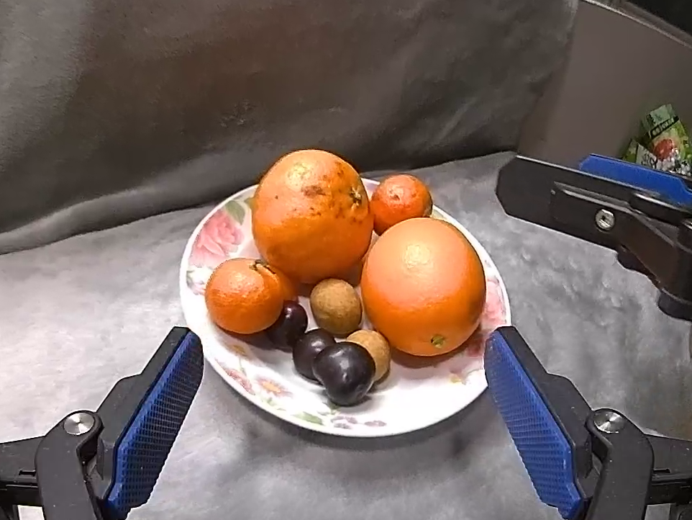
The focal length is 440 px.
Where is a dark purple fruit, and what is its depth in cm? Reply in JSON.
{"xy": [346, 367], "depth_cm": 18.0}
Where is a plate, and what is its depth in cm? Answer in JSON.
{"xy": [418, 394], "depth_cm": 19.7}
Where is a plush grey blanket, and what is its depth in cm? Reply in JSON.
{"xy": [11, 75], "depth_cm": 17.8}
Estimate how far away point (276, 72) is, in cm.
27.2
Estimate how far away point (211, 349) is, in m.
0.180
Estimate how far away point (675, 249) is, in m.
0.070
